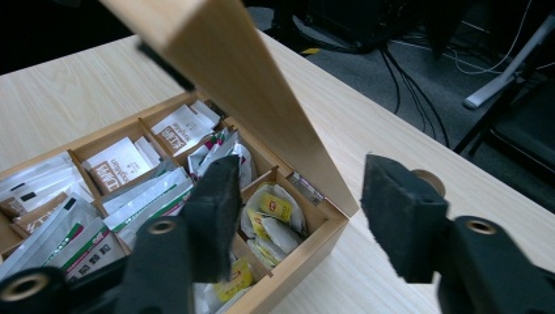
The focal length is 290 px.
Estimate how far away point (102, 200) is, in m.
0.230
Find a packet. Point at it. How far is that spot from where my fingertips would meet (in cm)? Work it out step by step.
Where the fingertips would meet: at (299, 173), depth: about 11.2 cm
Packet: at (73, 215), depth: about 21.5 cm
Forward = object depth - fingertip depth = 21.5 - 11.2 = 10.3 cm
Right of the fingertips: about -16.3 cm
Down from the fingertips: about 3.8 cm
Distance = sqrt(forward^2 + right^2 + down^2) = sqrt(10.3^2 + (-16.3)^2 + 3.8^2) = 19.7 cm
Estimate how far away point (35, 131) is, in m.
0.374
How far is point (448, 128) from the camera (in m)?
1.375
